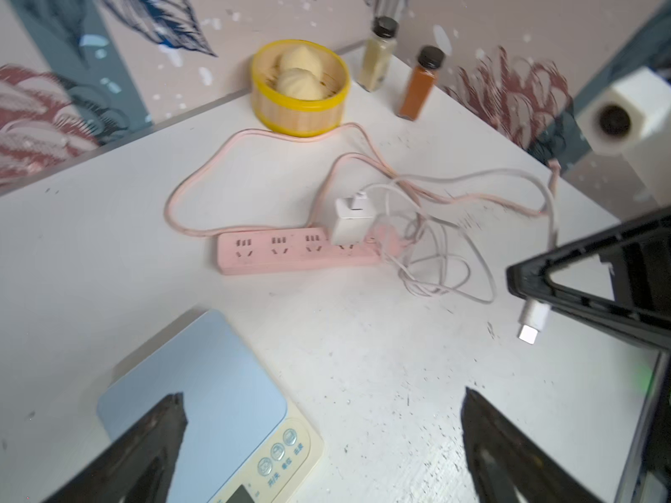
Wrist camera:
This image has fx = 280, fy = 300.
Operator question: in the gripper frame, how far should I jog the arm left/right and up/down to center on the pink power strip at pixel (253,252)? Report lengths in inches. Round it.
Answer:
Move the gripper 3 inches left and 3 inches down.
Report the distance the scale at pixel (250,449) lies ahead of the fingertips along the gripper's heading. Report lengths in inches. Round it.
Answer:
Around 3 inches to go.
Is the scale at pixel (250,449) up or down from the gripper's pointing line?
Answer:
To aim directly at the scale at pixel (250,449), the end effector must shift, in its own frame, down.
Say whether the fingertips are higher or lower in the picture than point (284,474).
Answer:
In the picture, the fingertips appear higher than point (284,474).
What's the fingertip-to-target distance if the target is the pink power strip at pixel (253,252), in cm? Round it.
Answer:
Around 26 centimeters, I'd say.
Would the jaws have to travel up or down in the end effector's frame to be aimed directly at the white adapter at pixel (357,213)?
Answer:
In the gripper's frame, the vertical direction toward the white adapter at pixel (357,213) is down.
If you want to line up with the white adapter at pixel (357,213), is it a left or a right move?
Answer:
From what I can see, right.
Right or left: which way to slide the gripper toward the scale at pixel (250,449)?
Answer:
Easy: left.
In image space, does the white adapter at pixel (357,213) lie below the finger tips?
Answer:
No.
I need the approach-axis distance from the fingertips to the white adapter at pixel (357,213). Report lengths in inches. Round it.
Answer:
Approximately 9 inches.
